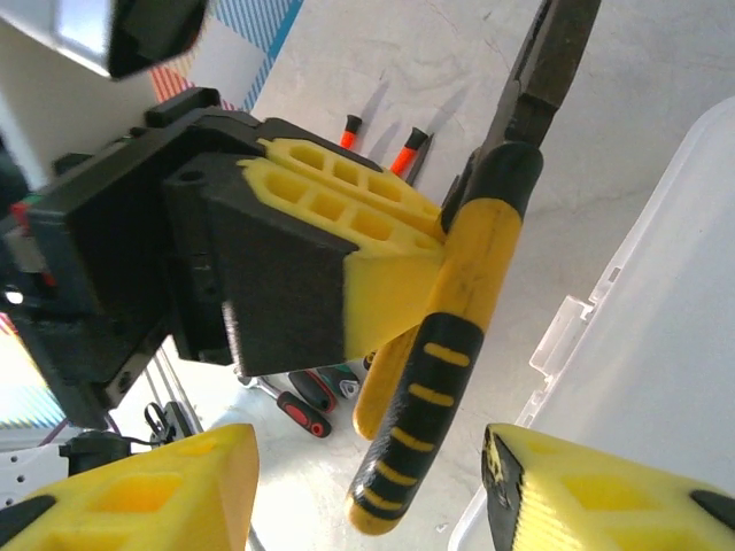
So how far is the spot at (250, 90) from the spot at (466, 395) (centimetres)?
approx. 55 centimetres
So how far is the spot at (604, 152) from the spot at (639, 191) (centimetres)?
approx. 4 centimetres
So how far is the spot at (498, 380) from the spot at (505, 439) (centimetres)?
approx. 24 centimetres
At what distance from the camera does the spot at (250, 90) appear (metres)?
approx. 0.66 metres
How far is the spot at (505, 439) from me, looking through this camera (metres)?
approx. 0.08 metres
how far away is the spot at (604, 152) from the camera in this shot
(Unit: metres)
approx. 0.29 metres
